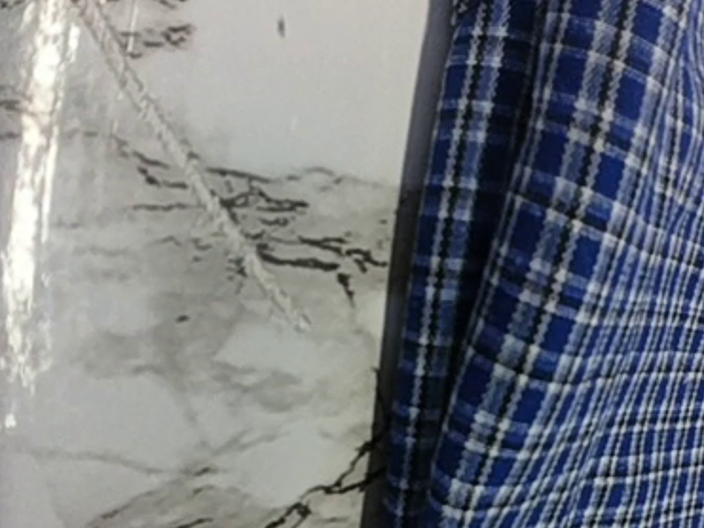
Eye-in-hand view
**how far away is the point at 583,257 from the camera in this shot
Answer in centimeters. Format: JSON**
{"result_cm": 7.4}

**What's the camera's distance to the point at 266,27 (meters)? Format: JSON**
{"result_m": 0.066}

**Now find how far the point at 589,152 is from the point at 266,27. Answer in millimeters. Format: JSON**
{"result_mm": 40}

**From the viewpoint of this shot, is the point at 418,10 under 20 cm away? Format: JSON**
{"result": true}

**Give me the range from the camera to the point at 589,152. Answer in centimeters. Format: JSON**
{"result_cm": 7.3}

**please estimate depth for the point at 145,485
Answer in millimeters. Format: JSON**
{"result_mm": 63}

